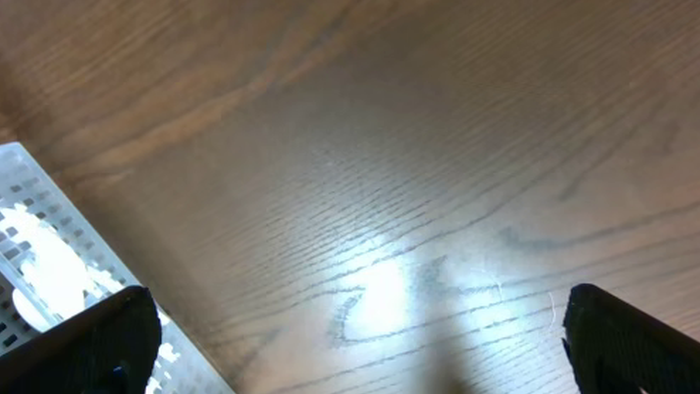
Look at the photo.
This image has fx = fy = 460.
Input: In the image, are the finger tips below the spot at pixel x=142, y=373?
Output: no
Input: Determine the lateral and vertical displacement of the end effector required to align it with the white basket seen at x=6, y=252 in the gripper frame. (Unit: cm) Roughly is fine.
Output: 24 to the left, then 12 down
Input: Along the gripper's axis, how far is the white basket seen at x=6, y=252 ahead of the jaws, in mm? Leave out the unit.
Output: 180
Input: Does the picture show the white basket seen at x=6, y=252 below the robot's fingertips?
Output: no
